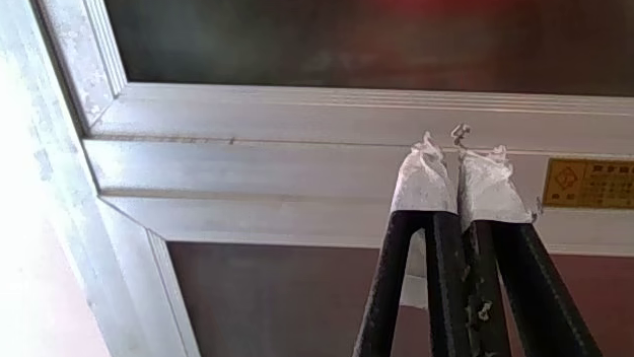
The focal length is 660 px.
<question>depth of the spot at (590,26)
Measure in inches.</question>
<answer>11.8 in</answer>
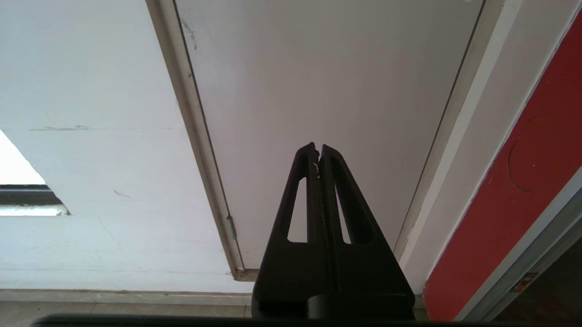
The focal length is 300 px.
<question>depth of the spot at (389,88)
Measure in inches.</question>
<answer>22.7 in</answer>
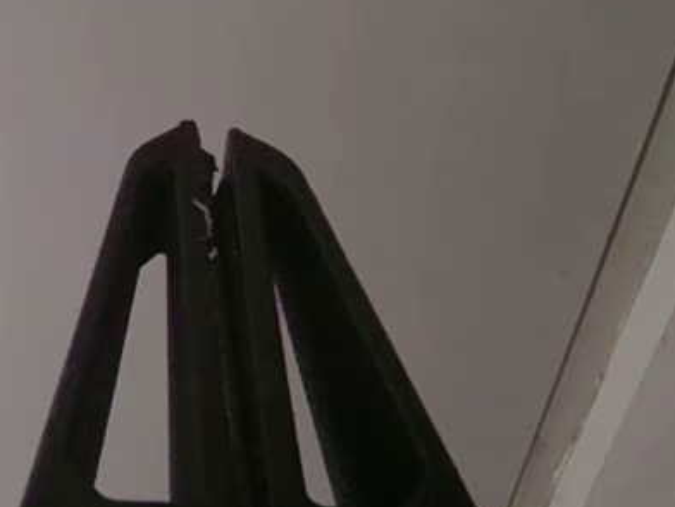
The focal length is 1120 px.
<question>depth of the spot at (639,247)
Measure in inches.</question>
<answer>30.5 in</answer>
